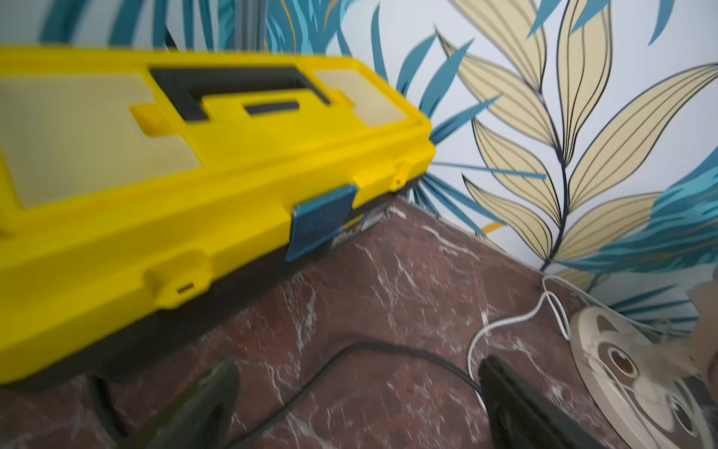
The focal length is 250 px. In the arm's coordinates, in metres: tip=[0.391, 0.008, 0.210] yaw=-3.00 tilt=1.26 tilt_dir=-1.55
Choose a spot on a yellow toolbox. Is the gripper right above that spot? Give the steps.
Yellow toolbox: pixel (175, 162)
Spot straight below the gripper: (280, 432)
Gap right in the image ≈ -0.103 m
Gap up in the image ≈ 0.089 m
Image right, in the arm's axes = (cos(yaw), sin(yaw)) = (cos(-3.00), sin(-3.00)) = (-0.990, -0.141)
Image up, in the arm's axes = (-sin(yaw), cos(yaw)) = (0.141, -0.990)
Move = gap right × image right + gap up × image up = -0.103 × (-0.990, -0.141) + 0.089 × (0.141, -0.990) = (0.115, -0.074) m
Target = tip + move = (0.391, 0.008) + (0.115, -0.074) = (0.506, -0.066) m
Length of the move = √(0.115² + (-0.074)²) = 0.137 m
Lined up (within 0.02 m)? 0.137 ≥ 0.02, so no
